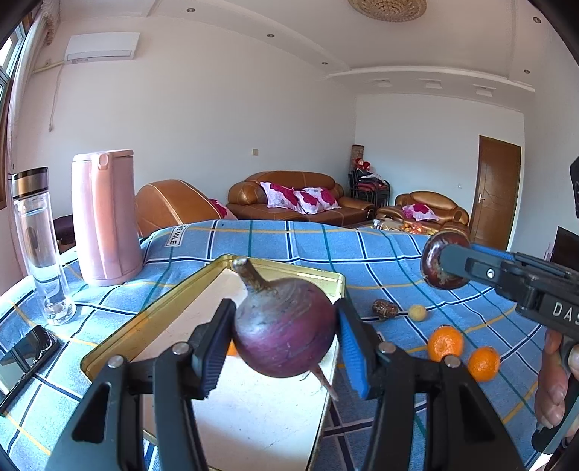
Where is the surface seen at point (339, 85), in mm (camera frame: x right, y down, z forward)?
(976, -2908, 3702)

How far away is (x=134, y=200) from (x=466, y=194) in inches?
174.18

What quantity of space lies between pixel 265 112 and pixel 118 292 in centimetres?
308.4

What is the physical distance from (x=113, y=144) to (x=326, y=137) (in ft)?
10.84

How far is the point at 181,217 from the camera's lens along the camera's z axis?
3.745ft

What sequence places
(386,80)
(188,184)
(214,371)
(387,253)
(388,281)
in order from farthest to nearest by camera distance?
(386,80) → (188,184) → (387,253) → (388,281) → (214,371)

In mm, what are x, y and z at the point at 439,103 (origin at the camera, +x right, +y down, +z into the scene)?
(2796, -2469, 3077)

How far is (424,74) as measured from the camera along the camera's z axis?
2.50m

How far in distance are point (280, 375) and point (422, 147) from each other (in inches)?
178.79

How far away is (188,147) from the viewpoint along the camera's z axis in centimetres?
223.2

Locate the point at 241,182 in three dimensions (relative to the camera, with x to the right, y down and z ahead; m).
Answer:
(-0.599, -0.669, 2.795)

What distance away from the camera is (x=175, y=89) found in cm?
190.0

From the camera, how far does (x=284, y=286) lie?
10.0 centimetres

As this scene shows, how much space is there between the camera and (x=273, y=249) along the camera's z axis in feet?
1.45

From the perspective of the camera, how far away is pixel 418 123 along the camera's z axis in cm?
346.2

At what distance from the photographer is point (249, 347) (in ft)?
0.28

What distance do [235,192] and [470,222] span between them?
3.91 m

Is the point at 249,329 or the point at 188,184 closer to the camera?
the point at 249,329

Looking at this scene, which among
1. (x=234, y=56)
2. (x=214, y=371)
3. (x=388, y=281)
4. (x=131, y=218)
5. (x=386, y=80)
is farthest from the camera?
(x=386, y=80)

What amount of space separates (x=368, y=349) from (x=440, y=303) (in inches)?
13.93

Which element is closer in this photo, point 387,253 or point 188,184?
point 387,253

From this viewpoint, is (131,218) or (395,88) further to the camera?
(395,88)

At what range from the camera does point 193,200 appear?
1.26 metres
